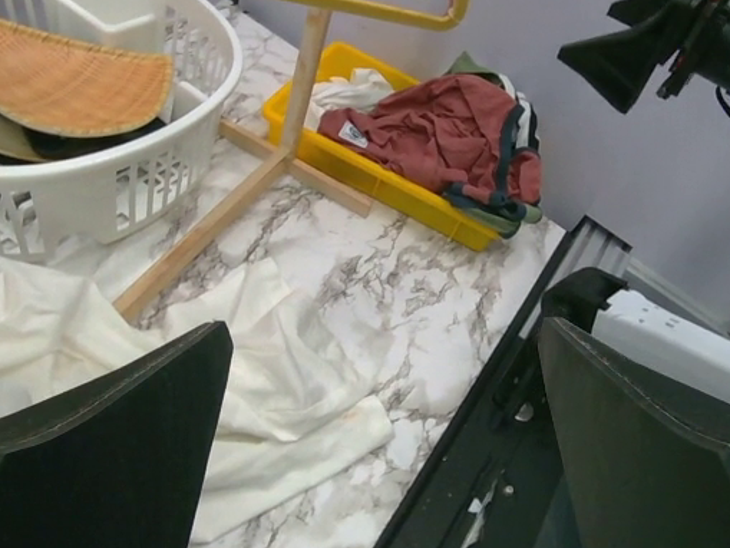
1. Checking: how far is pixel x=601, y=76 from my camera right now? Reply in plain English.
Pixel x=601, y=76 has a depth from the camera of 43.4 centimetres.
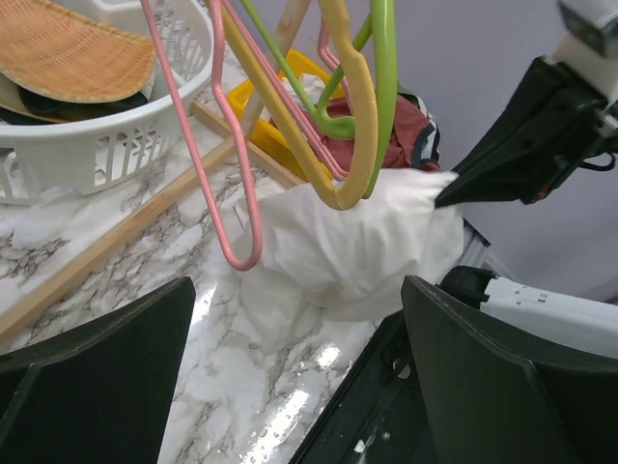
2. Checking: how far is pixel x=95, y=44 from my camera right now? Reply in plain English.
Pixel x=95, y=44 has a depth from the camera of 53.8 centimetres.
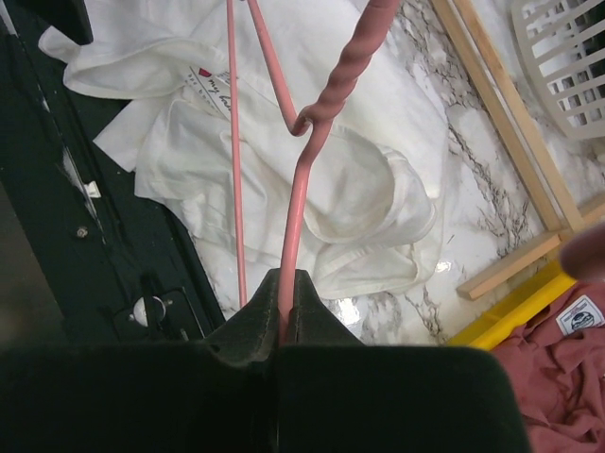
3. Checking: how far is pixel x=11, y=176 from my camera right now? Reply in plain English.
Pixel x=11, y=176 has a depth from the camera of 33.8 centimetres.
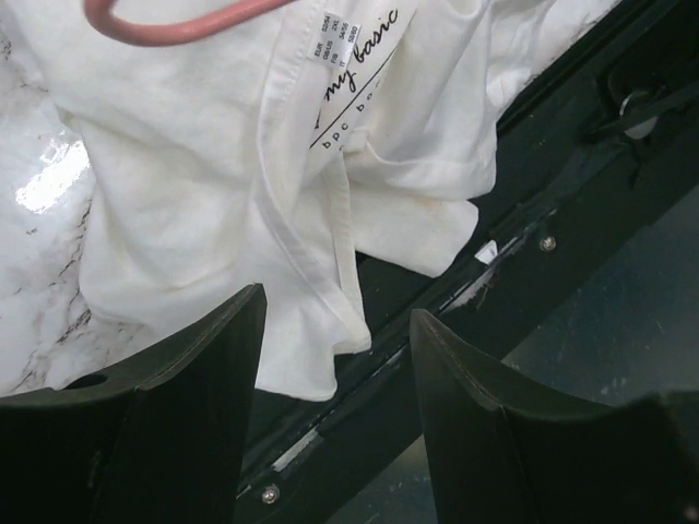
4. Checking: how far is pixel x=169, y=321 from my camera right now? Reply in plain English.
Pixel x=169, y=321 has a depth from the camera of 20.5 centimetres.
